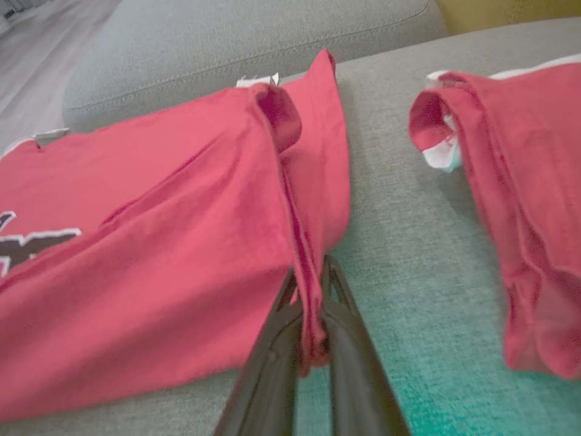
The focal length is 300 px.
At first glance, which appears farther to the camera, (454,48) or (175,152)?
(454,48)

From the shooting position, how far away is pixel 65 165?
0.733 feet

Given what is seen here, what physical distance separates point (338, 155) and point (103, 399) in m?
0.14

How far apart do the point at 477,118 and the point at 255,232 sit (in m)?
0.09

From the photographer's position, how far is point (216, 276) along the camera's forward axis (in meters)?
0.11

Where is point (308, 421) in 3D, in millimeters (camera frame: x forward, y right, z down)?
(91, 6, 66)

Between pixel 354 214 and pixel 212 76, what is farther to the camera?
pixel 212 76

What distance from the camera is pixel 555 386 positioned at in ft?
0.27

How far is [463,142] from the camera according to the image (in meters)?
0.10

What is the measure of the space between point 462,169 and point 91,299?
0.17 meters

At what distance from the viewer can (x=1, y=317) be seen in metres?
0.12

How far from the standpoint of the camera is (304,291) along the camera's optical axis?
8.7 centimetres

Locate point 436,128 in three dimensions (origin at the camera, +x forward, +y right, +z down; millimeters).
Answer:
(126, 62, -38)

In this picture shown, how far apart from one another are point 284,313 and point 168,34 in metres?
0.46

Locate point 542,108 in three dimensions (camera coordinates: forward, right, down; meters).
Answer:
(0.102, 0.091, -0.040)

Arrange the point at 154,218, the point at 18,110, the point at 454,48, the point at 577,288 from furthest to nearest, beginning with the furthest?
the point at 18,110
the point at 454,48
the point at 154,218
the point at 577,288

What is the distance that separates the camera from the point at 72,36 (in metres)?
1.86

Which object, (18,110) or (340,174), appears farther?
(18,110)

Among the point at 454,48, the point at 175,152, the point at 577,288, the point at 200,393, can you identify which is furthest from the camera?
the point at 454,48

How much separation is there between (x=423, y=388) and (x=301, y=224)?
0.226ft

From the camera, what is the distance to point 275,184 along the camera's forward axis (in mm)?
119

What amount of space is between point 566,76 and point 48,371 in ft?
0.79

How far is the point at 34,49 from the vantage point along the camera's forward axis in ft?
6.32
